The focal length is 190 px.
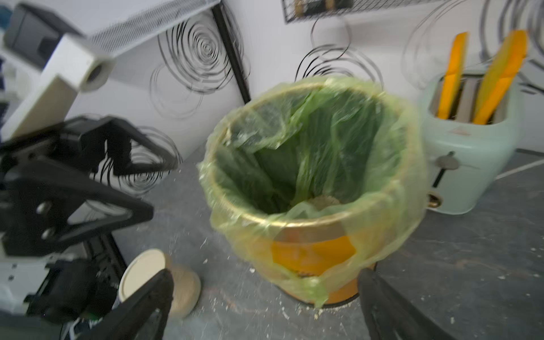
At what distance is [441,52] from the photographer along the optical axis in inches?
16.66

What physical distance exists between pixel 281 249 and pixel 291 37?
2.185 feet

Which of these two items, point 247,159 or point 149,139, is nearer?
point 149,139

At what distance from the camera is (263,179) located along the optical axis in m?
0.331

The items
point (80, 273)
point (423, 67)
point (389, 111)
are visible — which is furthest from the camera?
point (423, 67)

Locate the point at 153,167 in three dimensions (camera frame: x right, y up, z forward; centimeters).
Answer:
(-14.0, 0.2, 23.6)

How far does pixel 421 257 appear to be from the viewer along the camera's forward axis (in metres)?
0.334

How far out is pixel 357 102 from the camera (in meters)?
0.250

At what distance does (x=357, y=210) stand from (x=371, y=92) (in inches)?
6.31

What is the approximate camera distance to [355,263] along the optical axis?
174mm

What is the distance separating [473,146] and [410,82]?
303 millimetres

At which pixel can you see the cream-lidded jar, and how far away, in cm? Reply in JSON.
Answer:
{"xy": [138, 268], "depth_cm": 31.9}

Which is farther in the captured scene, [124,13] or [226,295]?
[124,13]

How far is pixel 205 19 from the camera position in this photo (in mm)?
692

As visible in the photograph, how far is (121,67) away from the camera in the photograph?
0.560 metres

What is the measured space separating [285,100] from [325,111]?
6.5 cm

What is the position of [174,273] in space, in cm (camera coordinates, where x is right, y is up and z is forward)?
(-15.8, -16.8, 32.7)

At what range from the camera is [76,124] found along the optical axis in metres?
0.180
